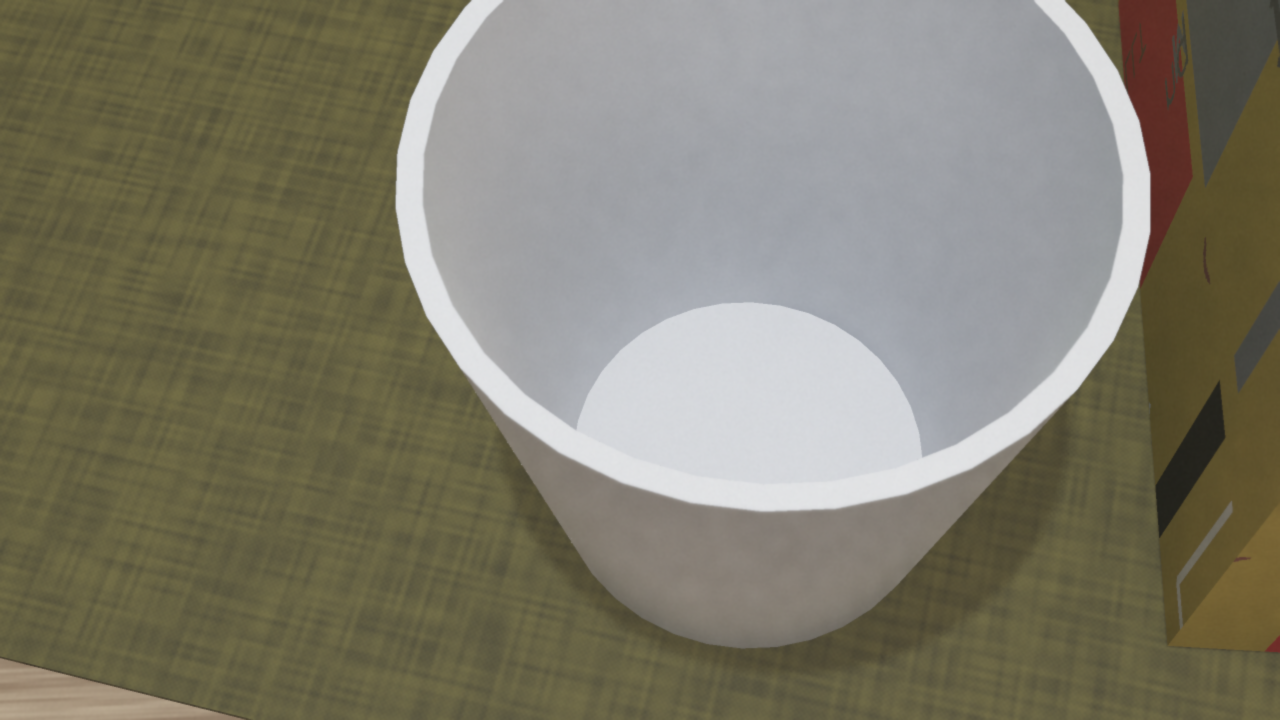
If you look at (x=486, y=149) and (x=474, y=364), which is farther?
(x=486, y=149)

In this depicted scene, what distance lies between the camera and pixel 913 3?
0.221 metres

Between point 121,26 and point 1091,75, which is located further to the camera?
point 121,26

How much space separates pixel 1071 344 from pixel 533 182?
0.078 meters

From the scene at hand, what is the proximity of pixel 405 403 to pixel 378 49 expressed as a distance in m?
0.072

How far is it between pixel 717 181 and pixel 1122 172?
75 mm

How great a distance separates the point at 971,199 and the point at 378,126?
4.52 inches

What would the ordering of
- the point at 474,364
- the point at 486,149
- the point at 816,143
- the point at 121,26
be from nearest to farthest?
the point at 474,364 → the point at 486,149 → the point at 816,143 → the point at 121,26

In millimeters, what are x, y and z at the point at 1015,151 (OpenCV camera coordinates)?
(48, -27, 221)

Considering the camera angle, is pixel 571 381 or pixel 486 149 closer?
pixel 486 149

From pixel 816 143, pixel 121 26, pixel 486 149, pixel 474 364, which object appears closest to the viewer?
pixel 474 364

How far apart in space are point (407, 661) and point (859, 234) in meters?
0.093

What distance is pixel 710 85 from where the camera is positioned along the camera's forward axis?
9.43 inches

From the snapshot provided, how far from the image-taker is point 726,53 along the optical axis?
235 millimetres

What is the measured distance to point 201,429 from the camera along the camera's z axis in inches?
10.82

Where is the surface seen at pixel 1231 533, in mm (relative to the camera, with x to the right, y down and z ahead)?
(77, 23, 225)

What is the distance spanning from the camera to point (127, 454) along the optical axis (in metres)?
0.273

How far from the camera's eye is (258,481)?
0.270 metres

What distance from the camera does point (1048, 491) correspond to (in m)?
0.267

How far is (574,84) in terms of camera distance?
0.748ft

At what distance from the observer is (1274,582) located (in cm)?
22.9

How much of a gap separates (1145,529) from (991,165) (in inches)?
2.77

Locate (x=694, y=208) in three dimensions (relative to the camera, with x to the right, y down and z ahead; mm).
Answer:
(8, -23, 259)
